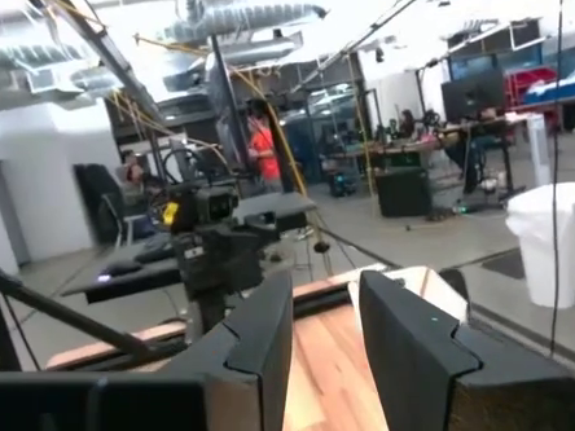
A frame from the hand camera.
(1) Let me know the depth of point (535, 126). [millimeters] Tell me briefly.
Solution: The camera is separated from point (535, 126) by 4426 millimeters.
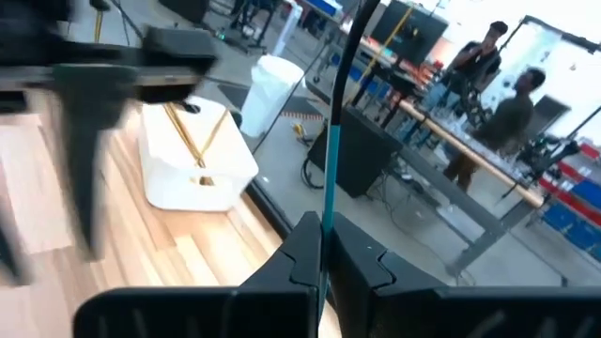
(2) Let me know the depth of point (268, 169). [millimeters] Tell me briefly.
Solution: The camera is separated from point (268, 169) by 2238 millimeters.
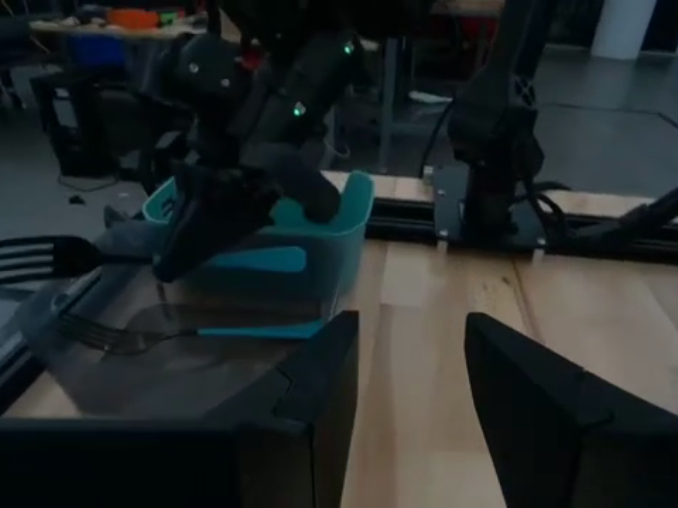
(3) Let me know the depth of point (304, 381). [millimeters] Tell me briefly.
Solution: The camera is separated from point (304, 381) by 70 millimeters.
